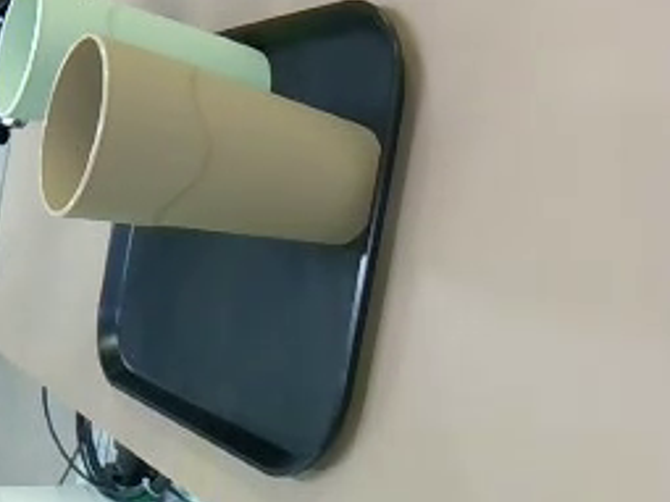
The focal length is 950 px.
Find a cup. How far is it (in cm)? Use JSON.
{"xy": [156, 140], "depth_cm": 40.2}
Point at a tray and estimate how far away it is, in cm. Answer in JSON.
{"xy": [232, 332], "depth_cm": 59.7}
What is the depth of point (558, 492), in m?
0.36
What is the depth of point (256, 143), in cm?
43.0
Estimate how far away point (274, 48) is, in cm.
57.5
